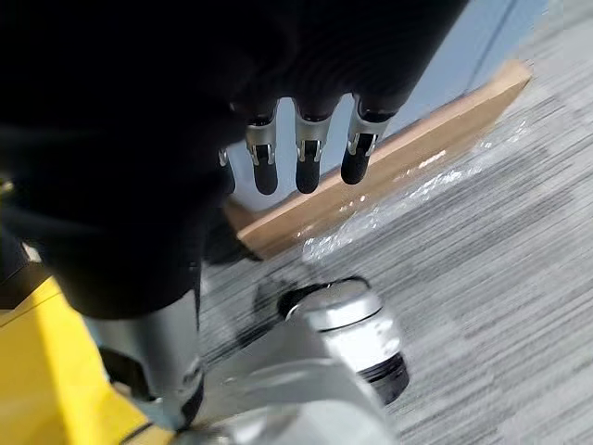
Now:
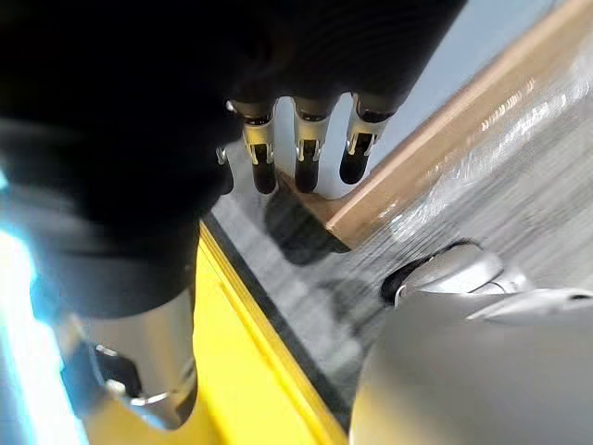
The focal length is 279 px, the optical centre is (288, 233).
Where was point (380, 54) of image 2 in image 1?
on the gripper
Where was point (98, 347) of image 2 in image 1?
on the gripper
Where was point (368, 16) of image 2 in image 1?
on the gripper
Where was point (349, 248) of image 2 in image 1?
[260, 259]
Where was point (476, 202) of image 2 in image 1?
[376, 242]
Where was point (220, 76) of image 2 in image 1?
on the gripper
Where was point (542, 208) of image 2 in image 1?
[423, 260]
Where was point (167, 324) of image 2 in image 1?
on the gripper
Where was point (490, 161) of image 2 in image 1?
[395, 210]
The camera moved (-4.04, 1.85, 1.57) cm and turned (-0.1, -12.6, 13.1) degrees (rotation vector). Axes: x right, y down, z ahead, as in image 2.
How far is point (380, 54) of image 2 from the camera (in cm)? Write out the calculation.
Same point in image 1: it moves with the camera, so can't triangulate
Estimated depth ≈ 6.0 cm
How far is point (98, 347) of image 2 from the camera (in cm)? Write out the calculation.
Same point in image 1: it moves with the camera, so can't triangulate
Estimated depth ≈ 7.1 cm
